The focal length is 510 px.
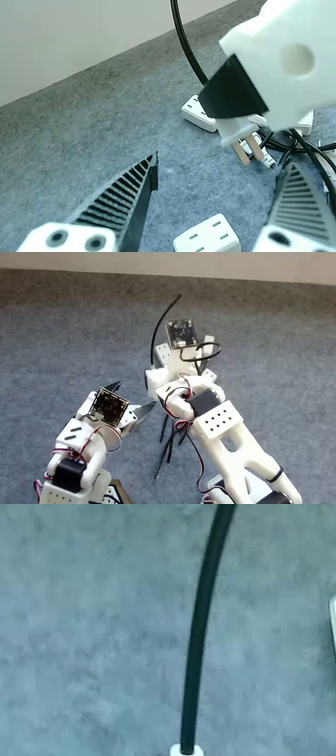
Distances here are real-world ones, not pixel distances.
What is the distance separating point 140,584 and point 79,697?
0.071 meters

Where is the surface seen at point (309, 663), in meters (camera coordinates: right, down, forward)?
(0.068, 0.016, 0.239)

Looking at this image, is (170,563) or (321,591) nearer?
(321,591)

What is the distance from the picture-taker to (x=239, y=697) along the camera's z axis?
9.58 inches

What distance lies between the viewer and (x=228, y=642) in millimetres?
258

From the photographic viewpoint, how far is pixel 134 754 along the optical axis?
248 millimetres

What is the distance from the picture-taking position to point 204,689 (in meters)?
0.251

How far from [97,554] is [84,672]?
0.074m

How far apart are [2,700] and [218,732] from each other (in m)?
0.122

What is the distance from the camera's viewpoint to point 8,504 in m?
0.349

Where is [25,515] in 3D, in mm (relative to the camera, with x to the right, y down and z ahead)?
(-88, -70, 339)

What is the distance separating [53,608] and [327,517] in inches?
6.30

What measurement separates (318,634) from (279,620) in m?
0.022

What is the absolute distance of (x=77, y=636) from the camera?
0.288 metres

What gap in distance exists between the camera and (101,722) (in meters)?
0.261

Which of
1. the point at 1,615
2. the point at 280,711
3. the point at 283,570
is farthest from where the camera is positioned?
the point at 1,615

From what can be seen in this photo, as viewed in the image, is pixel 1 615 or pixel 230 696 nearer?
pixel 230 696

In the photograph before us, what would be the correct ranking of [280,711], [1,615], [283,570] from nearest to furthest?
1. [280,711]
2. [283,570]
3. [1,615]

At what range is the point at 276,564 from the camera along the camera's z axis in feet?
0.882

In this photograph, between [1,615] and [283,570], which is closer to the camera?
[283,570]

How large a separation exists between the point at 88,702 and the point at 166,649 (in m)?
0.049

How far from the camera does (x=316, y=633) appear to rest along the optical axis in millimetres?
245

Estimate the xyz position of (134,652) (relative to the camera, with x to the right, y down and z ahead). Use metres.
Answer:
(-0.017, 0.012, 0.272)
